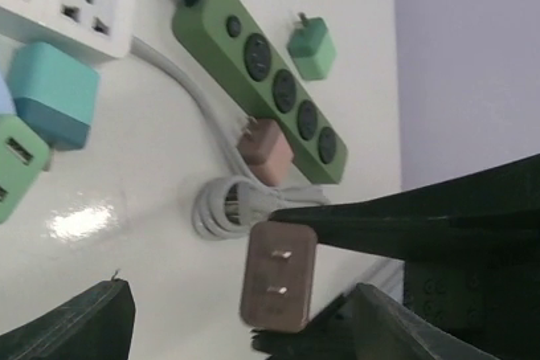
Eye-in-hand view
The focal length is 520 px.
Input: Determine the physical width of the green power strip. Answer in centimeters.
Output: Roughly 5.1 cm.
